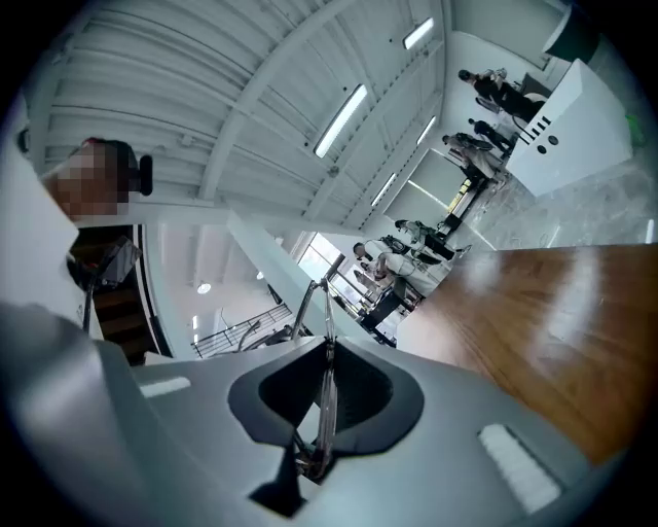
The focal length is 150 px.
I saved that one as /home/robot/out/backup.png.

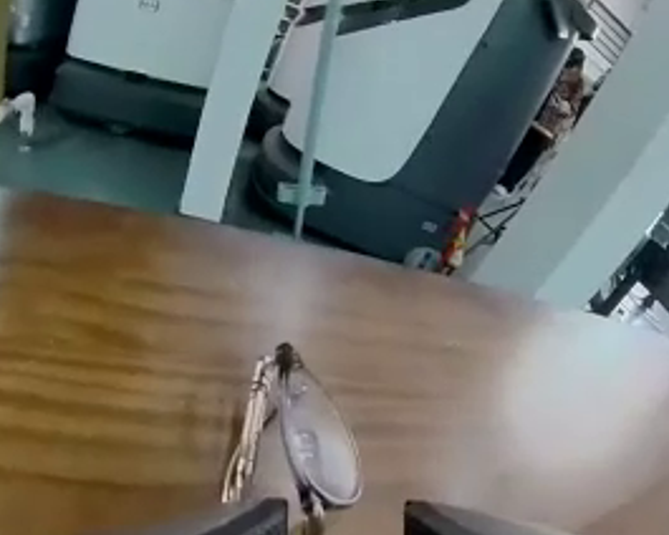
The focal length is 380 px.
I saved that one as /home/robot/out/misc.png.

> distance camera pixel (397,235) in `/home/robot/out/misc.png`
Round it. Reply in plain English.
Its depth is about 1.2m.
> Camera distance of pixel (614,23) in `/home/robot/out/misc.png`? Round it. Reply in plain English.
Looks like 5.3m.
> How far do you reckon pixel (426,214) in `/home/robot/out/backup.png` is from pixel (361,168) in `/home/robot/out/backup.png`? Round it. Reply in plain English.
About 3.0m.
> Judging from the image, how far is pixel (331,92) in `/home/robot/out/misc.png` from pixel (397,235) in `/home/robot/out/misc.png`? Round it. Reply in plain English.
Approximately 0.5m.
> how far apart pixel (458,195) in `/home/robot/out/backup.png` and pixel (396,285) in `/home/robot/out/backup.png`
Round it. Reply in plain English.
Around 4.9m, point to point.
